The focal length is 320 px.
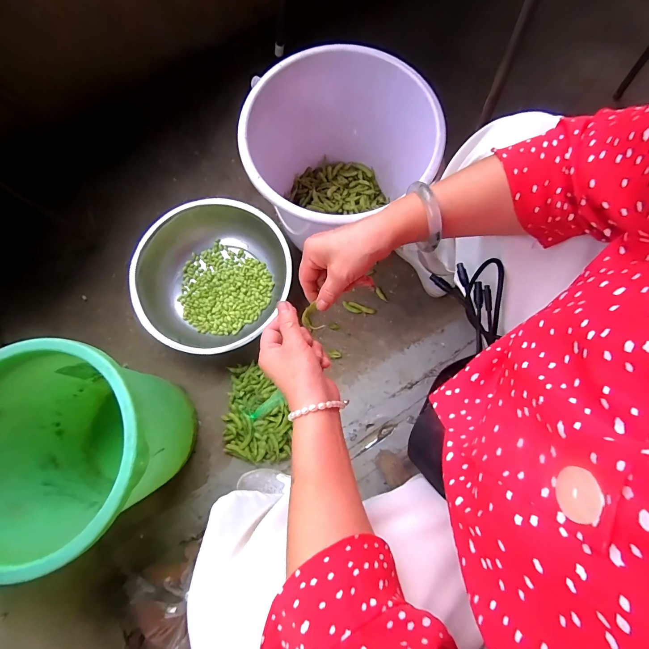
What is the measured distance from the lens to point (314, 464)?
278 millimetres

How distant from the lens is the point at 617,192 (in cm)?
23.9

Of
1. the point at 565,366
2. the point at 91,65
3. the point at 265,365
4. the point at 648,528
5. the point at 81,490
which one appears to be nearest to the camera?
the point at 648,528

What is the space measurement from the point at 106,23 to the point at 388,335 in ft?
3.325

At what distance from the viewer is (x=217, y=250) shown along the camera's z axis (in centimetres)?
83.9

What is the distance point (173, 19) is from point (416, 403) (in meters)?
1.146

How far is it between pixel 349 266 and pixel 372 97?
50.9 centimetres

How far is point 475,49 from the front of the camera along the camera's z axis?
4.307ft

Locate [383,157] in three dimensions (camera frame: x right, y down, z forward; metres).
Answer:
(0.140, -0.396, 0.762)

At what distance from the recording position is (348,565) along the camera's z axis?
239 millimetres

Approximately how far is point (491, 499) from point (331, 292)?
0.223 metres

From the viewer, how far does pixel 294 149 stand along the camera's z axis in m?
0.760

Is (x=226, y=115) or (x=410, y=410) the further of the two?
(x=226, y=115)

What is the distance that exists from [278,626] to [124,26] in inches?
47.29

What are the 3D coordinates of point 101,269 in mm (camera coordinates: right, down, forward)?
(-569, -140, 824)

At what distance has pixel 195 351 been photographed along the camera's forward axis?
703 millimetres

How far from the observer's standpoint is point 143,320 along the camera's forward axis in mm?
702

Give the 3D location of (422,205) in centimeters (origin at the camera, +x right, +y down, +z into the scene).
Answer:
(9.3, -11.3, 30.7)

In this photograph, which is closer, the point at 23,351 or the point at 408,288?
the point at 23,351

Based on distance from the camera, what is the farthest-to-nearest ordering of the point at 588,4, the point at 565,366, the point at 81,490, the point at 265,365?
the point at 588,4 > the point at 81,490 > the point at 265,365 > the point at 565,366

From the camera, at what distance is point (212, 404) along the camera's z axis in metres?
0.768

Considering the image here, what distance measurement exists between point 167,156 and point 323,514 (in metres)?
1.033

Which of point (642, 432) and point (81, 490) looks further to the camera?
point (81, 490)
